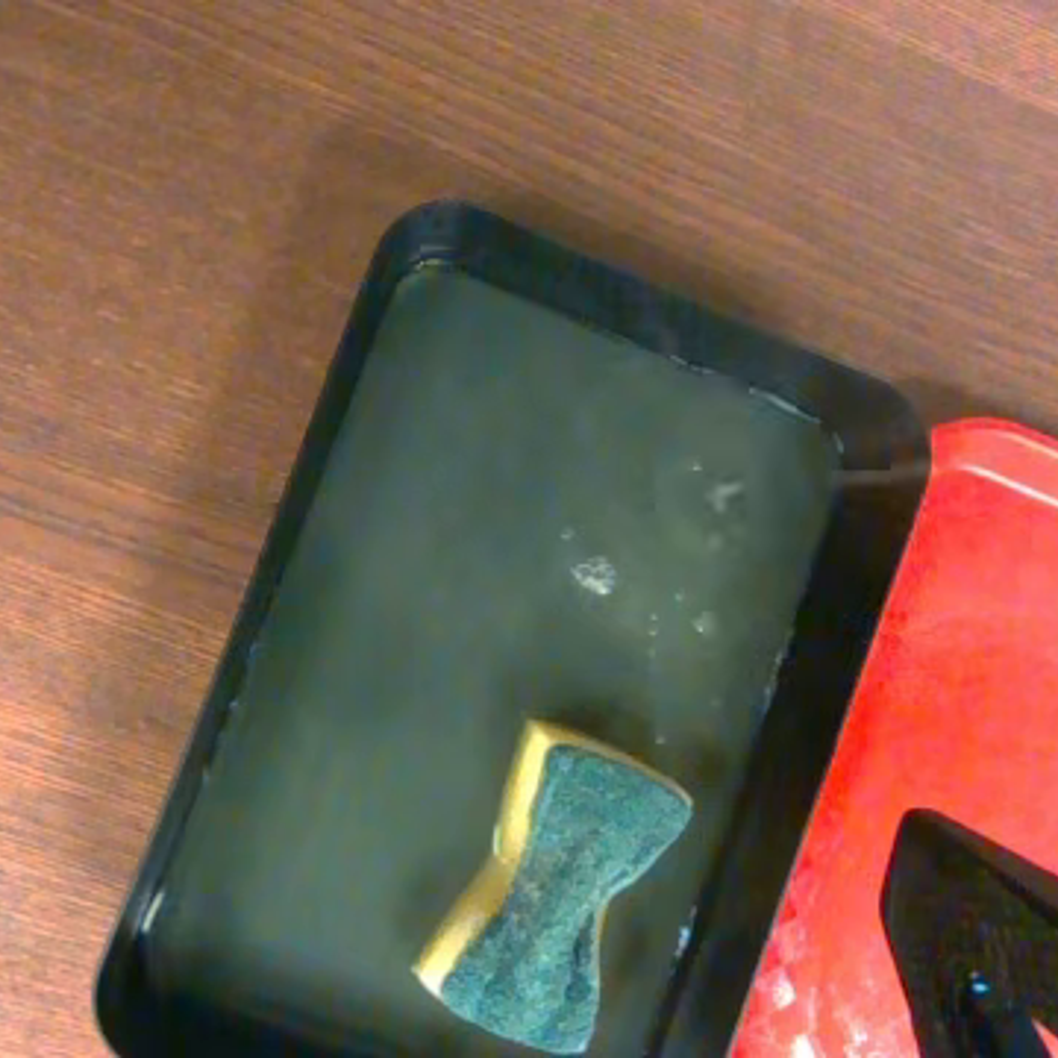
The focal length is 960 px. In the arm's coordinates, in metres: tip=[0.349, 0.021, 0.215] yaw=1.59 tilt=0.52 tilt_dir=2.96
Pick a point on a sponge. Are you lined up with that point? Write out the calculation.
Sponge: pixel (592, 812)
Spot straight below the gripper: (343, 670)
Offset right in the image ≈ 0.077 m
Offset up in the image ≈ -0.042 m
Image right, in the arm's axes = (cos(yaw), sin(yaw)) = (cos(1.59), sin(1.59)) = (-0.019, 1.000)
Image up, in the arm's axes = (-sin(yaw), cos(yaw)) = (-1.000, -0.019)
Move = offset right × image right + offset up × image up = 0.077 × (-0.019, 1.000) + (-0.042) × (-1.000, -0.019) = (0.041, 0.078) m
New position = tip + move = (0.349, 0.021) + (0.041, 0.078) = (0.390, 0.099) m
Length of the move = √(0.041² + 0.078²) = 0.088 m
Lined up (within 0.02 m)? 0.088 ≥ 0.02, so no
